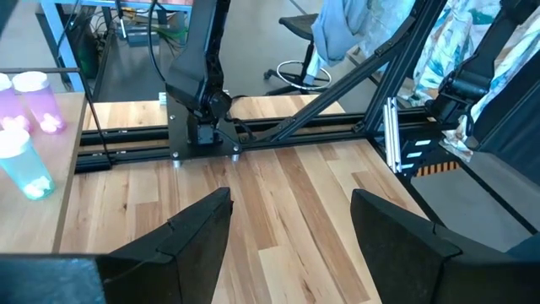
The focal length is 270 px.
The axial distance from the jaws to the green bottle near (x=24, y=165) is 0.104 m.
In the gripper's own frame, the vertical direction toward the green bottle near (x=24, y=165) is down.
